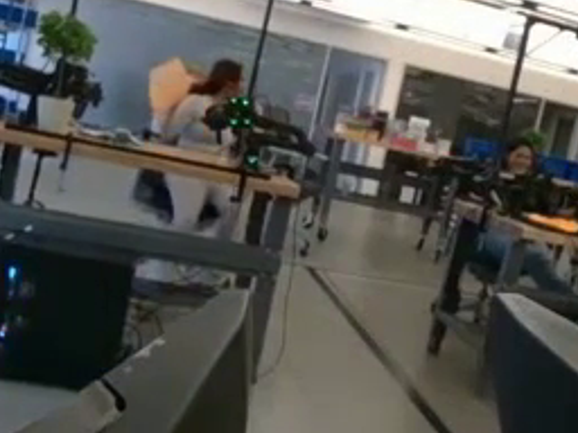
point (x=37, y=296) range from camera - 2.58 meters.
point (x=389, y=165) depth - 4.86 meters.
estimated 3D distance, point (x=3, y=314) to point (x=37, y=296) - 0.13 meters.
